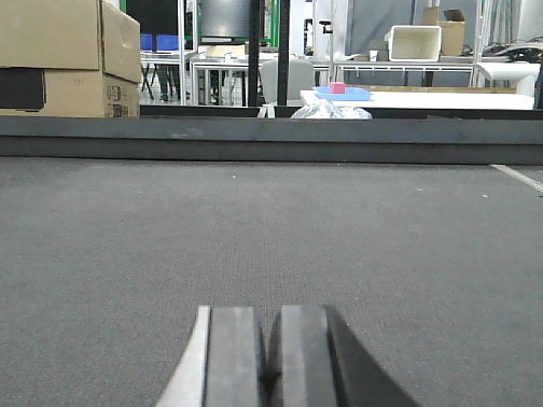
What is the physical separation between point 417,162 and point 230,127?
344mm

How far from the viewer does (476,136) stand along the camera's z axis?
953mm

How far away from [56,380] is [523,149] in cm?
87.3

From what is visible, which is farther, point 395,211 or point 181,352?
point 395,211

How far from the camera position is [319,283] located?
518mm

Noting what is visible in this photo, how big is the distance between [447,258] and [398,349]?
0.196 m

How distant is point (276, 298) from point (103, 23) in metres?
0.682

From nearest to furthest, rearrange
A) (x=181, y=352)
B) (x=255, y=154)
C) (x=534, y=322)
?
(x=181, y=352), (x=534, y=322), (x=255, y=154)

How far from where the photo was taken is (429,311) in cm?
47.2

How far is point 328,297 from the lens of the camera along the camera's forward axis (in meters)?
0.493

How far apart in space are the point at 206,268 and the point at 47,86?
59.6 centimetres

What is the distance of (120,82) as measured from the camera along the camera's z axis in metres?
1.034

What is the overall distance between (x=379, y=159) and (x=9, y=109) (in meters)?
0.675

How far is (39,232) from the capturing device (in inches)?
24.89

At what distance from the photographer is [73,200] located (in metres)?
0.743

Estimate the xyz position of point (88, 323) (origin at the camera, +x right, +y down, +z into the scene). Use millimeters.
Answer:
(-151, 99, 442)

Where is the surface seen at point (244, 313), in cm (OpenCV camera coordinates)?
(-0.5, 2.2, 10.7)

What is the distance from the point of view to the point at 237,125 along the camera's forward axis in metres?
0.947

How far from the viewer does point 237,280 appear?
0.522 meters

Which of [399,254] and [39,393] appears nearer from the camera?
[39,393]

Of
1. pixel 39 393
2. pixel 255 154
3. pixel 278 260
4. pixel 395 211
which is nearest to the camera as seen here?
pixel 39 393

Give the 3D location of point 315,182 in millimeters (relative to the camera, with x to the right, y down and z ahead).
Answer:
(69, -33, 848)

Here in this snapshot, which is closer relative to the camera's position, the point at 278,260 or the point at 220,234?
the point at 278,260
